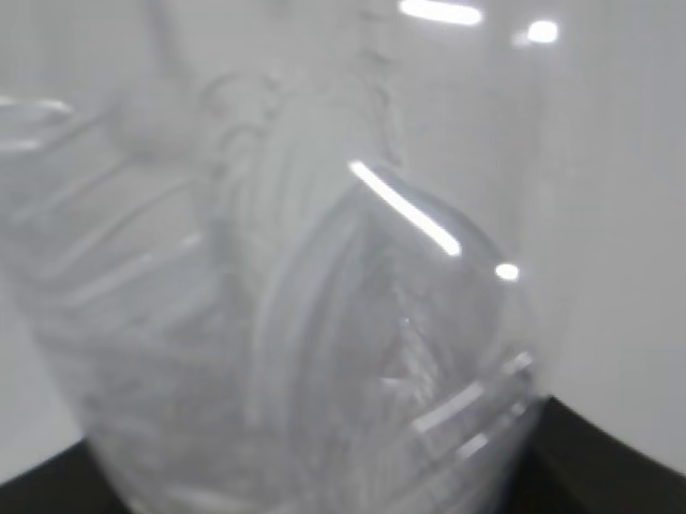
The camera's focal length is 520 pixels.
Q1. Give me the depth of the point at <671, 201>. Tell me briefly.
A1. Around 335mm.

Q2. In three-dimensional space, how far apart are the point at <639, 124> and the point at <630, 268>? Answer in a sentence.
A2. My estimate is 102mm.

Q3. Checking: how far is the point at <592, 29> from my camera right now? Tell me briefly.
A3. 385mm or so.

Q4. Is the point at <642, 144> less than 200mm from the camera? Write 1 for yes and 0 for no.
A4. 0

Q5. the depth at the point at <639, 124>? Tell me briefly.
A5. Maybe 357mm.

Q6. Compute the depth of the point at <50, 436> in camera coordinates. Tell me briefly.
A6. Estimated at 295mm.

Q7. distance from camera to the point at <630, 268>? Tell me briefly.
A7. Roughly 327mm.

